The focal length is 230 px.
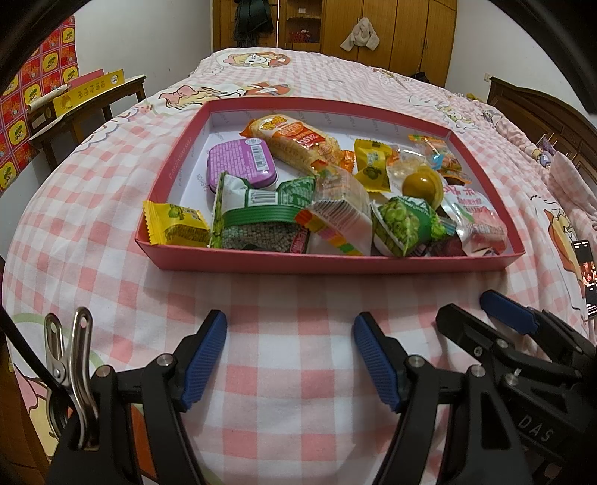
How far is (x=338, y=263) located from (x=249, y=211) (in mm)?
50

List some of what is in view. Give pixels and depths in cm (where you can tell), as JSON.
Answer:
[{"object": "dark headboard", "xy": [541, 111]}, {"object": "yellow candy", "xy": [175, 224], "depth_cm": 10.7}, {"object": "phone", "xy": [588, 276]}, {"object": "purple tin", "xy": [241, 163], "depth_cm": 14.6}, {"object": "green-and-white packet", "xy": [261, 216], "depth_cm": 10.9}, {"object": "yellow carton", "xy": [89, 90]}]

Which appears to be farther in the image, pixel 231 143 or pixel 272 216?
pixel 231 143

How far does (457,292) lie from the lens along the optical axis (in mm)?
126

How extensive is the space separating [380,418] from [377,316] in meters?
0.058

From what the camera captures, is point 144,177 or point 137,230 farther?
point 144,177

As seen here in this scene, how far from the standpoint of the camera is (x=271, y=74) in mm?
513

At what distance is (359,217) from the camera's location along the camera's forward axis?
112mm

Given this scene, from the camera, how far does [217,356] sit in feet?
0.321

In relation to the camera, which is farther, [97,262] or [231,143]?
[231,143]

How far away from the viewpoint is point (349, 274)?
0.128m

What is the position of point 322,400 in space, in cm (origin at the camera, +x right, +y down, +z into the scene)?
(1.6, 7.0, 9.3)

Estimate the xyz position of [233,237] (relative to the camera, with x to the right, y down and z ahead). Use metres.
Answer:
(-0.028, -0.009, 0.113)

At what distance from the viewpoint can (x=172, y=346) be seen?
0.102 m

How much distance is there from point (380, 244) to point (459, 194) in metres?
0.084

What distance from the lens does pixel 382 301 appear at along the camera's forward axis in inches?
4.81

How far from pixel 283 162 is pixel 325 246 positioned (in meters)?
0.085

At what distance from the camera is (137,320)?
0.105m
